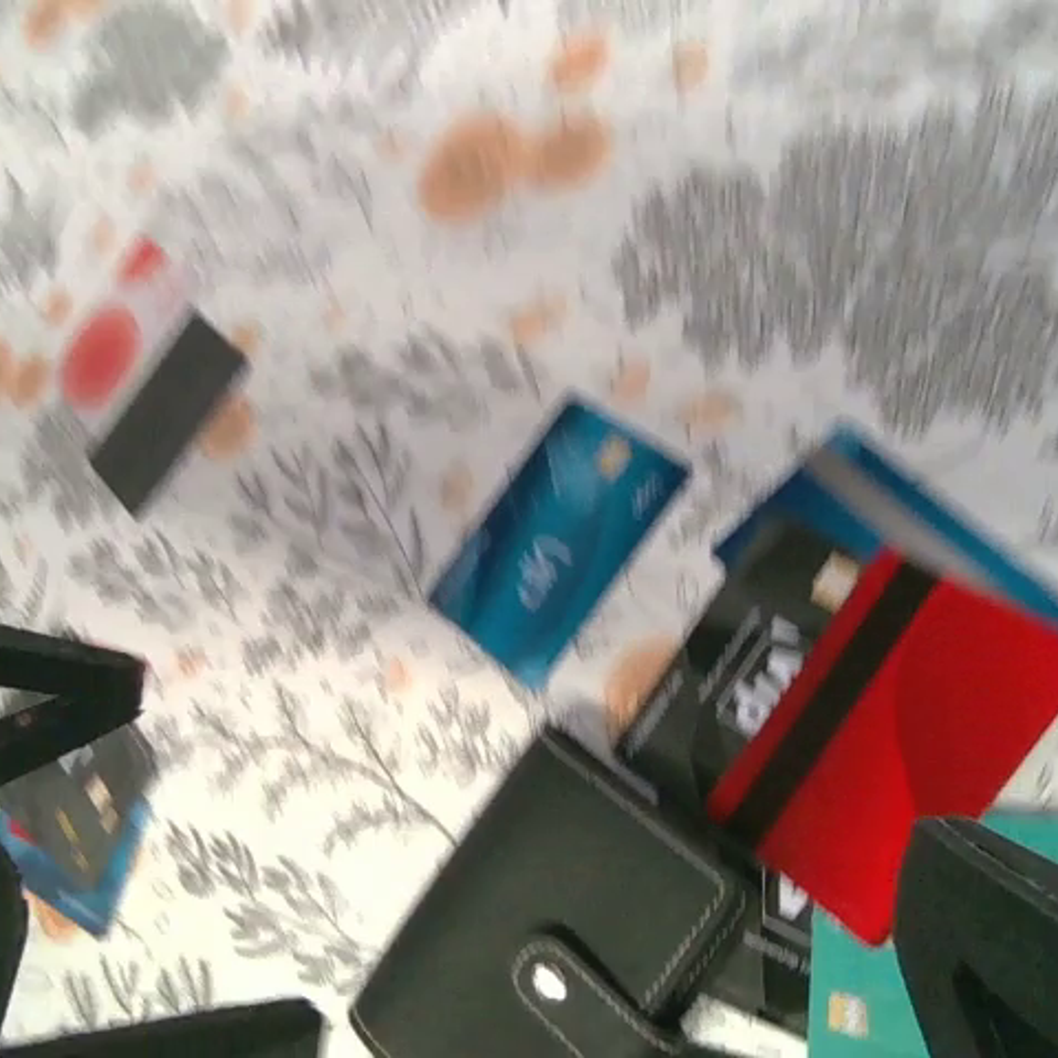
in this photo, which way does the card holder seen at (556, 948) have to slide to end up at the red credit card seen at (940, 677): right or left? right
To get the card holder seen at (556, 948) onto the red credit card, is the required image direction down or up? up
